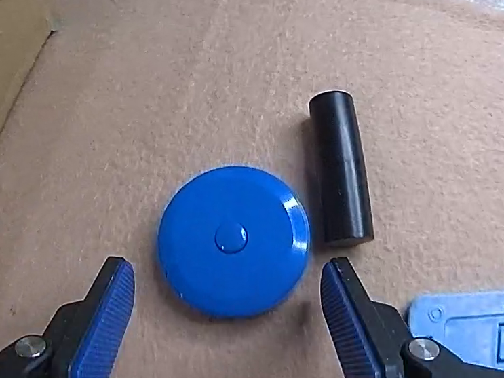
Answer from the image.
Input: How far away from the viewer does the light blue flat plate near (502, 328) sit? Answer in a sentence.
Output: From where the picture was taken, the light blue flat plate near (502, 328) is about 109 millimeters away.
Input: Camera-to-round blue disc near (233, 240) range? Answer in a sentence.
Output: Relative to the camera, the round blue disc near (233, 240) sits at a depth of 129 millimeters.
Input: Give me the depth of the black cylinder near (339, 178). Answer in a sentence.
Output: The estimated depth of the black cylinder near (339, 178) from the camera is 131 millimeters.
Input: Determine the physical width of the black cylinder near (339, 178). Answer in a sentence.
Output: The real-world width of the black cylinder near (339, 178) is close to 16 millimeters.
